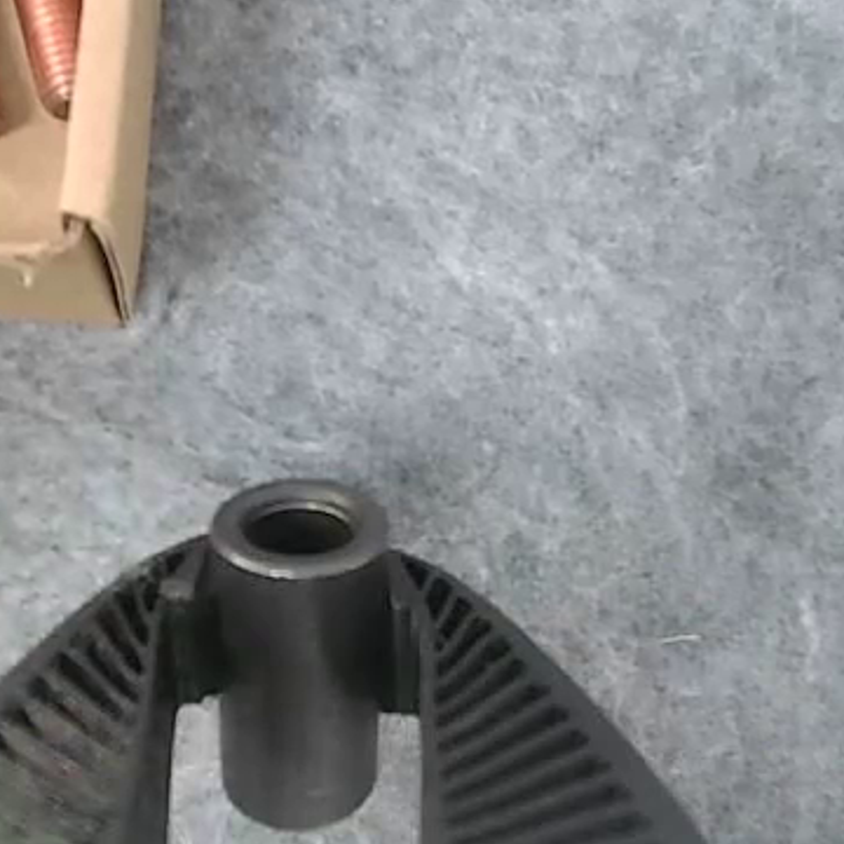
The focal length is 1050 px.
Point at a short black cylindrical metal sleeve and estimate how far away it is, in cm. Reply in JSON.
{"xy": [294, 573], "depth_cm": 11.1}
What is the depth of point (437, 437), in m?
0.158
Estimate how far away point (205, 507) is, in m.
0.153
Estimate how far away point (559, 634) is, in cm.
15.2
